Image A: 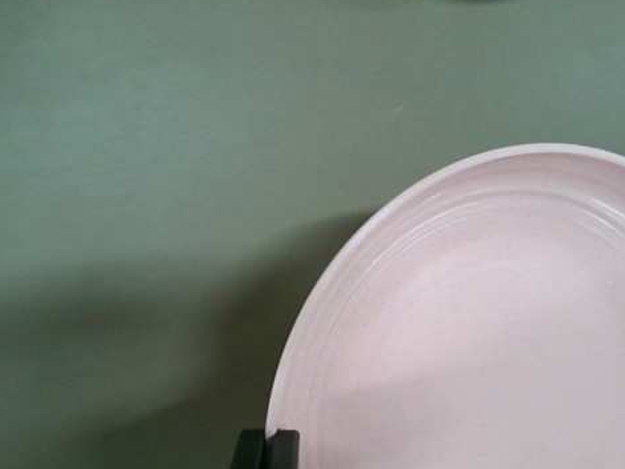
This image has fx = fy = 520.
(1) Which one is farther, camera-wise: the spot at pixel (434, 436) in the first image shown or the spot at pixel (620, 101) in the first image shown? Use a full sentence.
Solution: From the camera's viewpoint, the farther of the spot at pixel (434, 436) in the first image shown and the spot at pixel (620, 101) in the first image shown is the spot at pixel (620, 101) in the first image shown.
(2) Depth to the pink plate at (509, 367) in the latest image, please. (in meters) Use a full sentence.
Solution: As far as I can tell, the pink plate at (509, 367) in the latest image is 0.181 metres from the camera.
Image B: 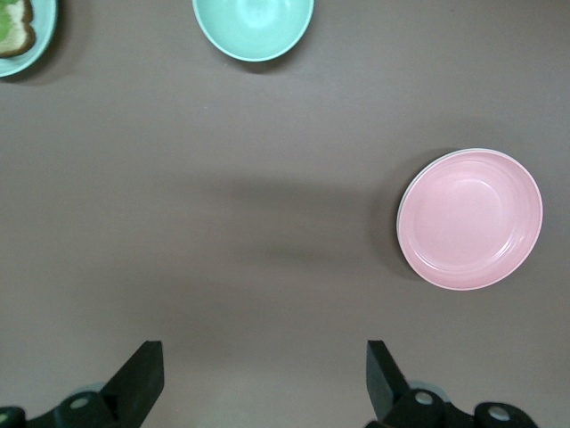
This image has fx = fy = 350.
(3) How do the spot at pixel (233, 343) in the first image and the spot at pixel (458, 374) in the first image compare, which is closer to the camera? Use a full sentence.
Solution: Of the spot at pixel (233, 343) in the first image and the spot at pixel (458, 374) in the first image, nearest the camera position is the spot at pixel (458, 374) in the first image.
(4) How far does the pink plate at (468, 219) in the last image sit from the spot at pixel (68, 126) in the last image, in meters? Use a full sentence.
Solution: The straight-line distance between the spot at pixel (68, 126) in the last image and the pink plate at (468, 219) in the last image is 0.575 metres.
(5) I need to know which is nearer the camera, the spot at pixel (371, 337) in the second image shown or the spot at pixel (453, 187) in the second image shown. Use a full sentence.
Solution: Between the spot at pixel (371, 337) in the second image shown and the spot at pixel (453, 187) in the second image shown, the one that comes first in depth is the spot at pixel (453, 187) in the second image shown.
